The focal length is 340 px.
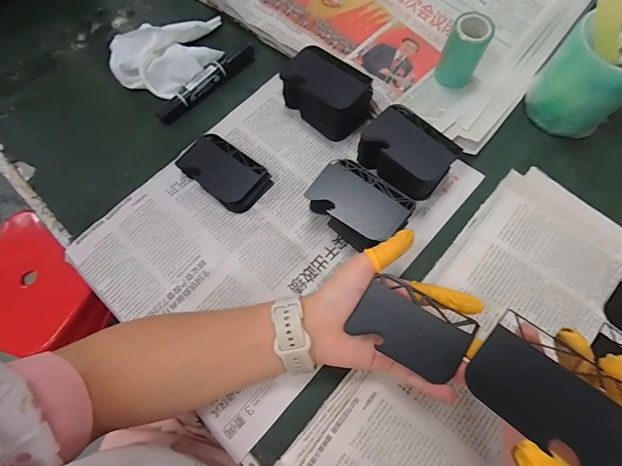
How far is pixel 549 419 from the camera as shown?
0.607 feet

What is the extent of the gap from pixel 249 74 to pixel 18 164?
0.271m

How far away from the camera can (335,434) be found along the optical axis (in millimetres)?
277

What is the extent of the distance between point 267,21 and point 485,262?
377 mm

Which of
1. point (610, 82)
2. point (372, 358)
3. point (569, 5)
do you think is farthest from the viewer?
point (569, 5)

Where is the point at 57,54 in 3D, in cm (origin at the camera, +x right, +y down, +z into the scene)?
(-30.5, -21.5, 42.9)

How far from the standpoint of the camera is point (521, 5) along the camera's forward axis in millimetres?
380

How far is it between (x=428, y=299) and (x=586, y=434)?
0.380 ft

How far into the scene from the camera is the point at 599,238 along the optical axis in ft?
1.052

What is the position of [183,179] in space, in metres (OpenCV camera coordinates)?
(-0.138, -0.058, 0.377)

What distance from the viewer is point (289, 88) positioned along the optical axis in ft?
1.234

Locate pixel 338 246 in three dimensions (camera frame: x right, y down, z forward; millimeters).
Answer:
(28, 14, 345)

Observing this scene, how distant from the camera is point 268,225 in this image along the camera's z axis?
35.5 centimetres

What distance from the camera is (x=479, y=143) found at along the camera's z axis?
0.353 m

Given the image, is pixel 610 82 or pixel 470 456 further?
pixel 610 82

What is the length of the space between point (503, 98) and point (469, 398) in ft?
1.063

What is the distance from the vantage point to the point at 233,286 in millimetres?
332

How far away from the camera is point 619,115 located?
1.288 ft

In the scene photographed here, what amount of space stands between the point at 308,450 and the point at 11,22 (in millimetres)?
578

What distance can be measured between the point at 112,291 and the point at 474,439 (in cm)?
35.3

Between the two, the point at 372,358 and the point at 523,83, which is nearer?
the point at 372,358

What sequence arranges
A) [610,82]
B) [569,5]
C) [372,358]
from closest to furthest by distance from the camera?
[372,358] < [610,82] < [569,5]

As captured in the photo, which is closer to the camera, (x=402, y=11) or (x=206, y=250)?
(x=206, y=250)
